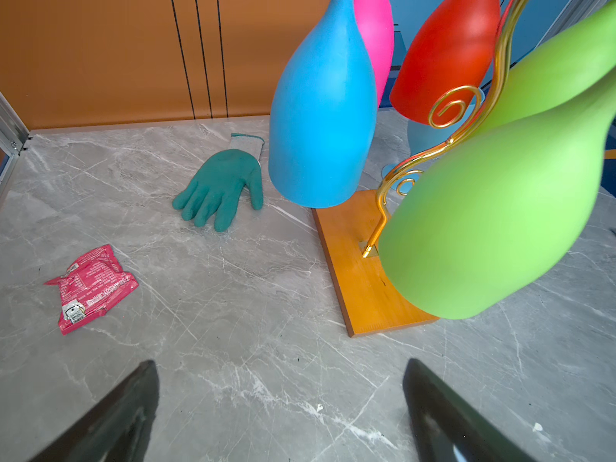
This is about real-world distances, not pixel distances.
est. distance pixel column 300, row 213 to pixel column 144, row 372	362 millimetres.
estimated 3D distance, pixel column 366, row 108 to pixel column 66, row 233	431 millimetres.
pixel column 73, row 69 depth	416 millimetres.
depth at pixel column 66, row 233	342 millimetres.
